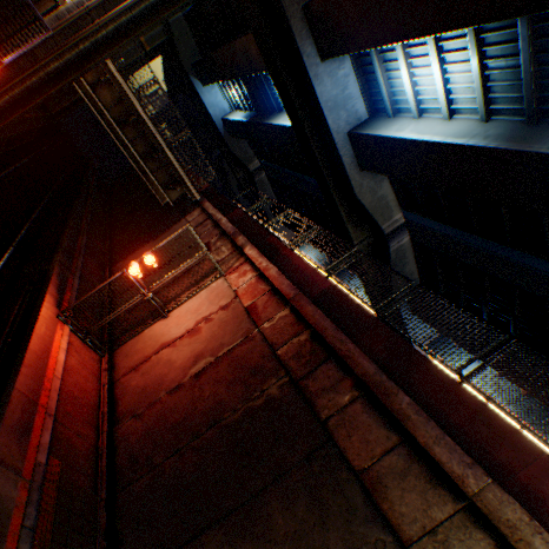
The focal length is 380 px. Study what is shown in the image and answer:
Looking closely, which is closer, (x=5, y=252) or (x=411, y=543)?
(x=411, y=543)

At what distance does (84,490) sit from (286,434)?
4.43 meters

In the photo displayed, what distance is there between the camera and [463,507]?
15.4 feet

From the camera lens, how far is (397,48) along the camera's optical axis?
15.4 metres

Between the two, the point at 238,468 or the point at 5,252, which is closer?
the point at 238,468

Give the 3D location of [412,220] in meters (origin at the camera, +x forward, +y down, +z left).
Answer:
(24.94, -3.26, -8.89)

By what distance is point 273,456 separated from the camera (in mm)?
6624

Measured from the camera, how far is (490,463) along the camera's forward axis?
16.8 ft

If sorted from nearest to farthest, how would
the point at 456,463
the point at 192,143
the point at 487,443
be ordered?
the point at 456,463
the point at 487,443
the point at 192,143

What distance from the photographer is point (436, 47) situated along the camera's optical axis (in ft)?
45.7

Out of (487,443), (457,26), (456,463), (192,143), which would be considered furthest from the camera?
(192,143)

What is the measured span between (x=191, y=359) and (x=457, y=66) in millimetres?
13064

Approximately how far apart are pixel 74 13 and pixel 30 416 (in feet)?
47.8

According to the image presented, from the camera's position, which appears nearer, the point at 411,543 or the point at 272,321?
the point at 411,543

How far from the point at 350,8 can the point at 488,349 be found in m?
13.2

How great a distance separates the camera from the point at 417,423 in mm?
5689

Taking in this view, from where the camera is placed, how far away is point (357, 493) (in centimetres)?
546

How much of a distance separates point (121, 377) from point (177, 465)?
15.1 ft

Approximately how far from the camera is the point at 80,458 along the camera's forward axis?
25.9 ft

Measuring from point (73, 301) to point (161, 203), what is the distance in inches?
453

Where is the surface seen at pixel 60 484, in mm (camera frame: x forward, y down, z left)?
(6837, 4101, 4154)

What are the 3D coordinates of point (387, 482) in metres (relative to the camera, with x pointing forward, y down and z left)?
(5.36, 3.13, -1.68)

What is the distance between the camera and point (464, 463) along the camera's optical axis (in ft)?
16.3
